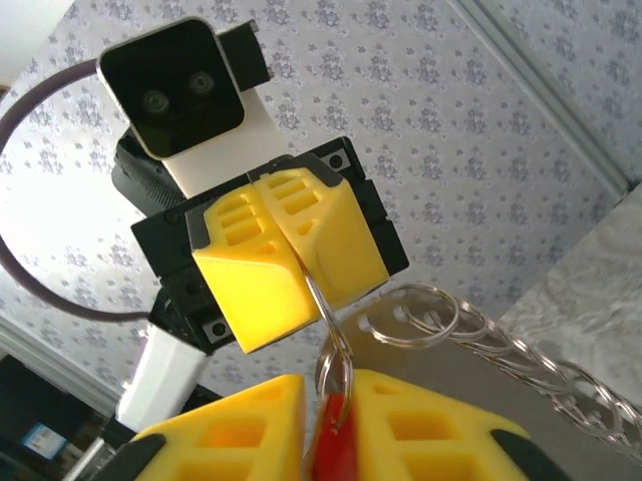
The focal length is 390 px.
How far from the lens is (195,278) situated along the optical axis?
163 millimetres

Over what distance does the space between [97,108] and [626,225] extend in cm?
94.1

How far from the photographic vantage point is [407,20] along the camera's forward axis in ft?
2.233

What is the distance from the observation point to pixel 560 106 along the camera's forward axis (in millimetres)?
709

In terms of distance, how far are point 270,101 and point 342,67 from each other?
14.2 cm

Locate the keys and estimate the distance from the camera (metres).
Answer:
(331, 456), 0.075 metres

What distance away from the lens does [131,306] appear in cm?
77.0

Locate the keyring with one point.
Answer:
[337, 366]

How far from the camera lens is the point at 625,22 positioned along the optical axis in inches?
19.55

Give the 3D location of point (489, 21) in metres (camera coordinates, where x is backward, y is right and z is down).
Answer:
(-0.665, 0.286, -0.377)

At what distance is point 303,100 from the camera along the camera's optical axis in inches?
27.64

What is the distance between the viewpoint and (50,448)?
2.721 feet

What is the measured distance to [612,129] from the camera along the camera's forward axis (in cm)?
68.4

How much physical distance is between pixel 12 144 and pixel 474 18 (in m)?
0.841

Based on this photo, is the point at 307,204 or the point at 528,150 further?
the point at 528,150

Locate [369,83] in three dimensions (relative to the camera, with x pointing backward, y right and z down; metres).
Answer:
(-0.702, 0.085, -0.283)

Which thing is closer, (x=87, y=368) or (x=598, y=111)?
(x=598, y=111)

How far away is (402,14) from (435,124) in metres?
0.199

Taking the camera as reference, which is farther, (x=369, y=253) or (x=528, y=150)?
(x=528, y=150)
